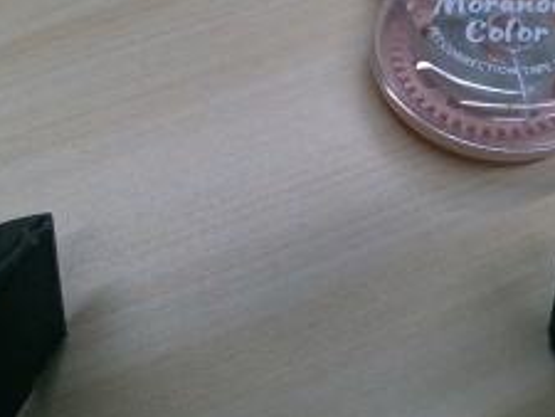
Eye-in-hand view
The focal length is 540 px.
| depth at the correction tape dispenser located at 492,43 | 111 millimetres. |
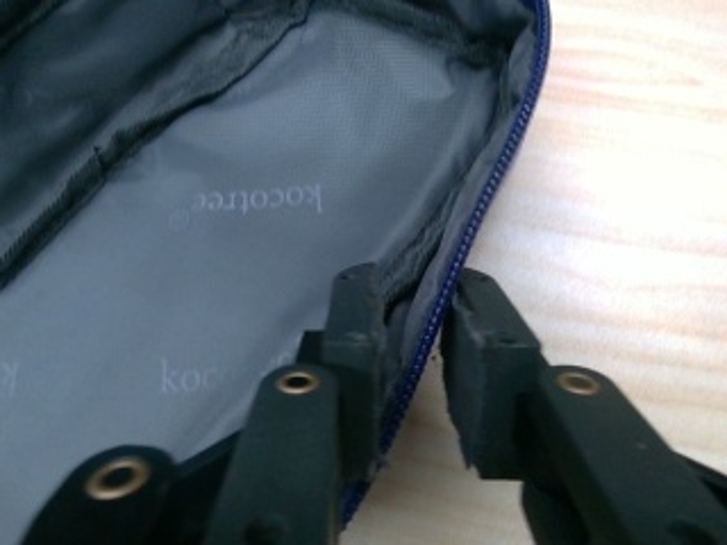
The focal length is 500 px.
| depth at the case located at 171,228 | 142 millimetres. |
